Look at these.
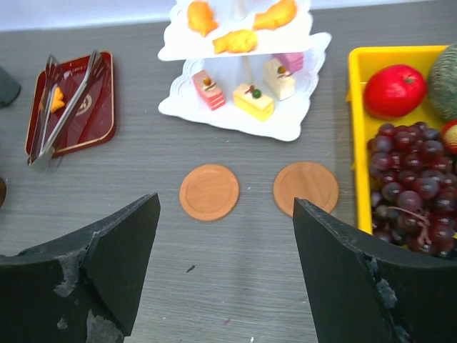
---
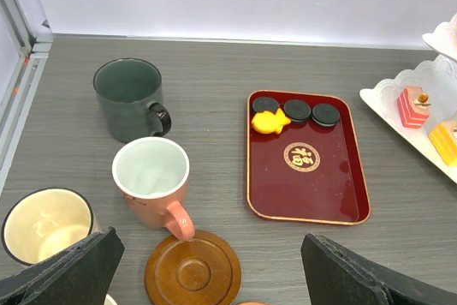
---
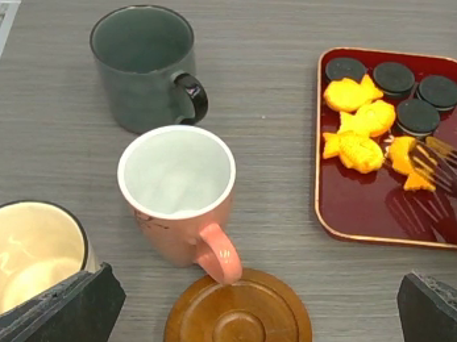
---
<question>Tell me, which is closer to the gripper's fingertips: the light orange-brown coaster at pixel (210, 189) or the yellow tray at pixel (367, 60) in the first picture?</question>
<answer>The light orange-brown coaster</answer>
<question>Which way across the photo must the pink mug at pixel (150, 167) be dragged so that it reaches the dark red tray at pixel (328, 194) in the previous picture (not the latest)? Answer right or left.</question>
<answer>Right</answer>
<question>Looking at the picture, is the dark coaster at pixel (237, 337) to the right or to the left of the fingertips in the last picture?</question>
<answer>Left</answer>
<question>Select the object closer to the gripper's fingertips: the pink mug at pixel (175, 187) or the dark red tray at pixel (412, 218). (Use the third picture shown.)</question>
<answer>The pink mug</answer>
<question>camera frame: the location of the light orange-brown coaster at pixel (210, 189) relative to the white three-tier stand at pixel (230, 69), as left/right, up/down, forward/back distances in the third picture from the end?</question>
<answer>Left 3.1 cm, down 21.6 cm, back 10.8 cm</answer>
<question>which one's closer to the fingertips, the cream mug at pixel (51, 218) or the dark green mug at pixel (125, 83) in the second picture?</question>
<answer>The cream mug</answer>
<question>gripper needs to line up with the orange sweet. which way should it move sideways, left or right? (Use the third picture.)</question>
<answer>Right</answer>
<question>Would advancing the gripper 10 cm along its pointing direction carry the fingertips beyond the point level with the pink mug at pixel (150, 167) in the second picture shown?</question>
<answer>No</answer>
